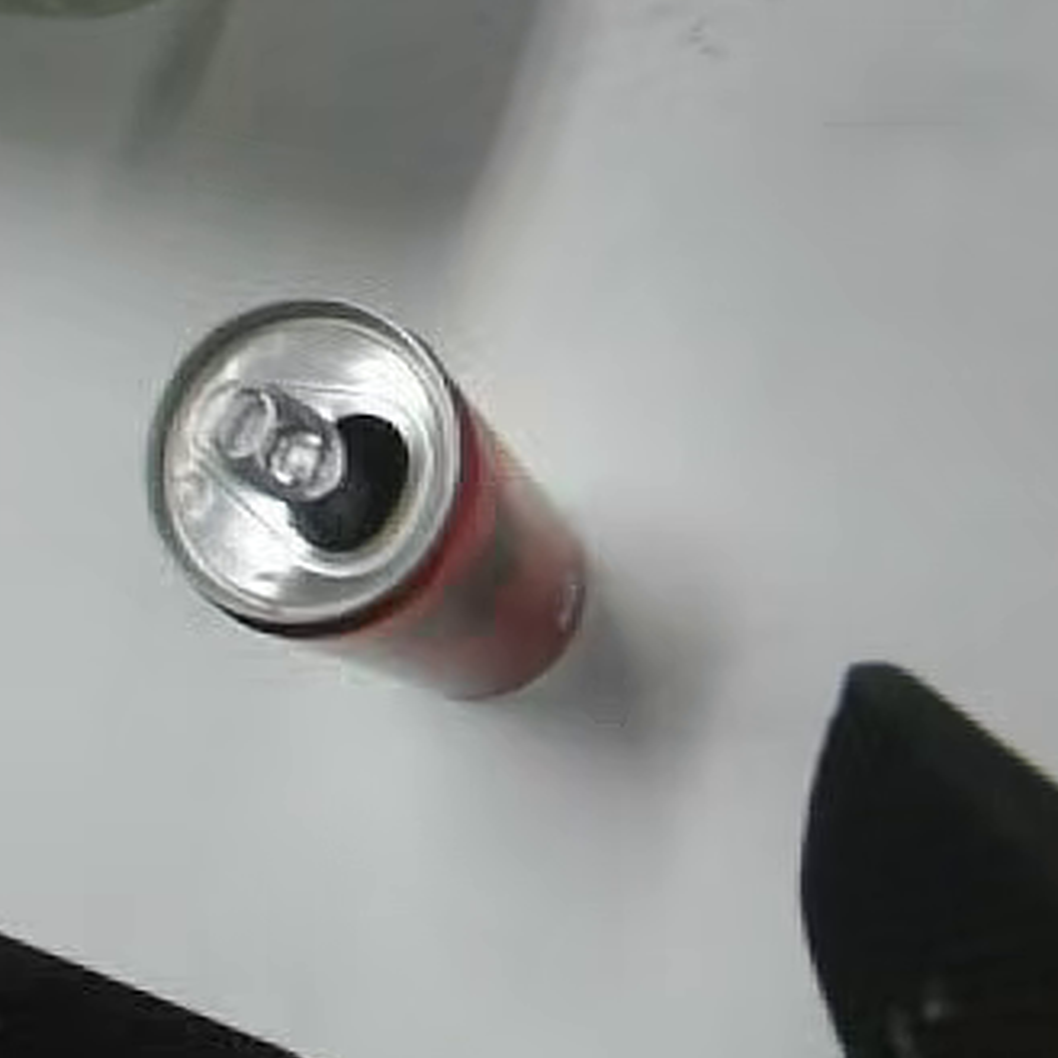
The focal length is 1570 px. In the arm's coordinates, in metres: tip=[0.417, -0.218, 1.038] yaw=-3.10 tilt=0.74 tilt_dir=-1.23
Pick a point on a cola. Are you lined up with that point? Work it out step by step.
Cola: at (345, 487)
Going straight down, the gripper lands at: (659, 877)
Gap right in the image: about -0.034 m
Gap up in the image: about 0.057 m
Image right, in the arm's axes = (cos(yaw), sin(yaw)) = (cos(-3.10), sin(-3.10)) = (-0.999, -0.042)
Image up, in the arm's axes = (-sin(yaw), cos(yaw)) = (0.042, -0.999)
Move = gap right * image right + gap up * image up = -0.034 * (-0.999, -0.042) + 0.057 * (0.042, -0.999) = (0.036, -0.056) m
New position = tip + move = (0.417, -0.218) + (0.036, -0.056) = (0.453, -0.274) m
Distance to move = sqrt(0.036^2 + (-0.056)^2) = 0.067 m
Lined up (within 0.02 m)? 0.067 >= 0.02, so no
